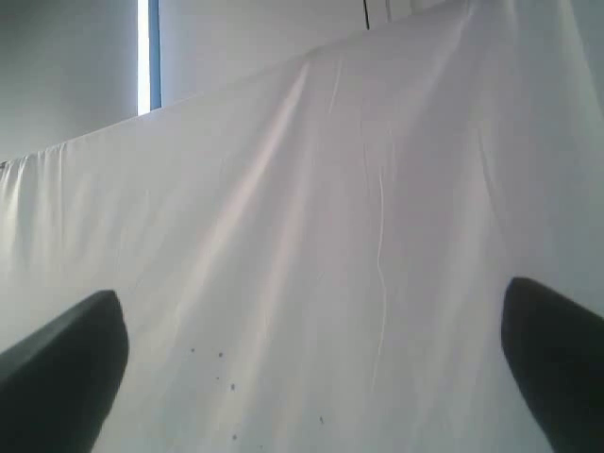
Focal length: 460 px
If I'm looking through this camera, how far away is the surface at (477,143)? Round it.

44 centimetres

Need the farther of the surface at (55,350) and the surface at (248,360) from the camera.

the surface at (248,360)

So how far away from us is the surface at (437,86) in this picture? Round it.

48 centimetres

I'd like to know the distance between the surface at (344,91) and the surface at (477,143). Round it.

16 centimetres

